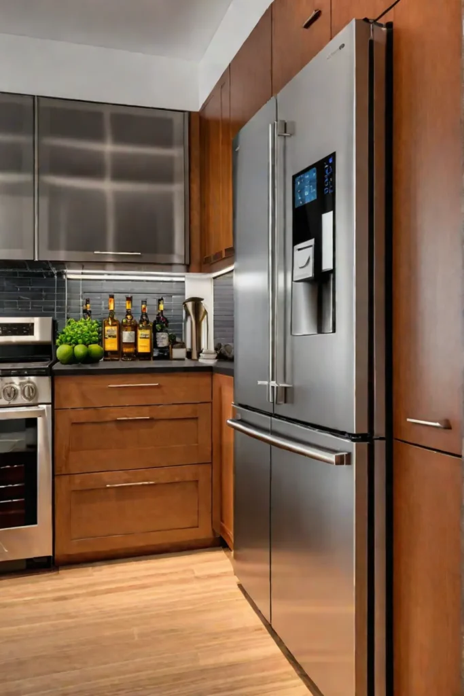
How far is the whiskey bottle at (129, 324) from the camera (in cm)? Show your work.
Endpoints: (128, 296), (128, 359)
Real span ≈ 36.5 cm
Apparent span = 359 - 296 = 63 px
Focal length ≈ 570 px
Distance = focal length * real span / apparent span = 570 * 36.5 / 63 = 330.2 cm
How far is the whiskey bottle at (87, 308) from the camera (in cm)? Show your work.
Endpoints: (87, 298), (87, 319)
Real span ≈ 12.1 cm
Apparent span = 319 - 298 = 21 px
Distance = focal length * real span / apparent span = 570 * 12.1 / 21 = 328.4 cm
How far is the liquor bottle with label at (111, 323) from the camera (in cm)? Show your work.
Endpoints: (111, 294), (111, 359)
Real span ≈ 37.3 cm
Apparent span = 359 - 294 = 65 px
Distance = focal length * real span / apparent span = 570 * 37.3 / 65 = 327.1 cm
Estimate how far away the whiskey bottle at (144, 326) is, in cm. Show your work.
Endpoints: (144, 300), (144, 359)
Real span ≈ 33.9 cm
Apparent span = 359 - 300 = 59 px
Distance = focal length * real span / apparent span = 570 * 33.9 / 59 = 327.5 cm
